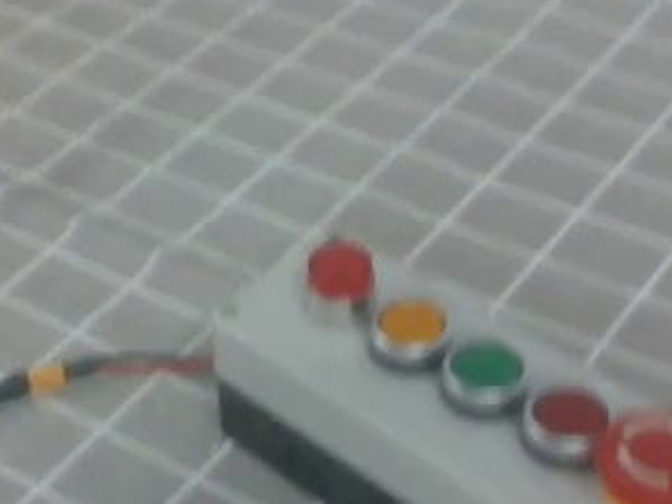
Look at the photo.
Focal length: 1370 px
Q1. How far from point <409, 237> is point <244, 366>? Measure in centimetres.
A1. Roughly 15.8 centimetres.

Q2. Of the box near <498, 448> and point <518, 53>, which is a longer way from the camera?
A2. Point <518, 53>.

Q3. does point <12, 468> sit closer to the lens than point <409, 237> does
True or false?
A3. True.

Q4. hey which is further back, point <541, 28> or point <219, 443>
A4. Point <541, 28>.

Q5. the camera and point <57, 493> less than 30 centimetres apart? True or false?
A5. False.

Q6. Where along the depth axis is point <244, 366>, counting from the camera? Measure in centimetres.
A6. Roughly 50.3 centimetres.

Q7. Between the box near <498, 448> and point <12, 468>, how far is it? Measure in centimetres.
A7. Roughly 19.5 centimetres.

